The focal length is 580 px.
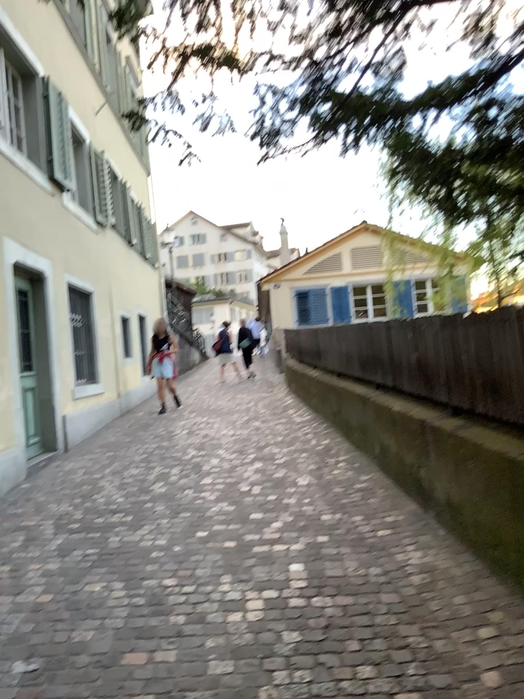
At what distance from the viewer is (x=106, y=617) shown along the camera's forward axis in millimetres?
2791

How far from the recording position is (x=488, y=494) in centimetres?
300

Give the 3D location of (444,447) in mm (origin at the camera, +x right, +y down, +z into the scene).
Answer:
(1163, 669, 3676)

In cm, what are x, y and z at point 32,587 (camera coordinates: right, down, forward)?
(-124, 133, 316)

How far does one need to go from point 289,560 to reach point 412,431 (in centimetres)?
150

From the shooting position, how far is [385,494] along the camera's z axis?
4.50 meters

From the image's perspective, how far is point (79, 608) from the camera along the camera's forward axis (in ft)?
9.47

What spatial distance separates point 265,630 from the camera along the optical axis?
260 centimetres

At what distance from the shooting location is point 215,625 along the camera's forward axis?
267 cm

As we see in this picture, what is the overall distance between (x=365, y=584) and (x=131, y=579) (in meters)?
1.27

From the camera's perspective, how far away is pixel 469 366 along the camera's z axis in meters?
3.39

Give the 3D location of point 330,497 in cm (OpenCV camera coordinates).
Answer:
(54, 121, 453)

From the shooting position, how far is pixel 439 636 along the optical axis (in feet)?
8.18

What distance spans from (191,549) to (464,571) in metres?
1.59

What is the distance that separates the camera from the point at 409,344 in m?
4.46
